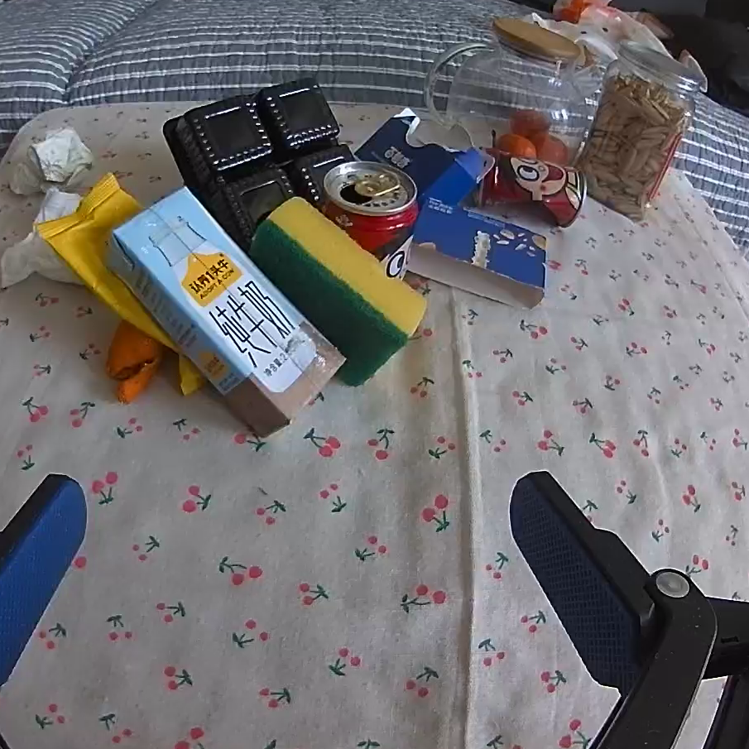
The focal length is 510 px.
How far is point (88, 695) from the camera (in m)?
0.159
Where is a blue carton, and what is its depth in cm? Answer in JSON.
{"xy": [473, 252], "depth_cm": 30.5}
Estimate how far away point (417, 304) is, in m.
0.237
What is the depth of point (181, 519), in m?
0.220
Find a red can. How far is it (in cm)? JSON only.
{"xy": [368, 199], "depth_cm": 25.1}
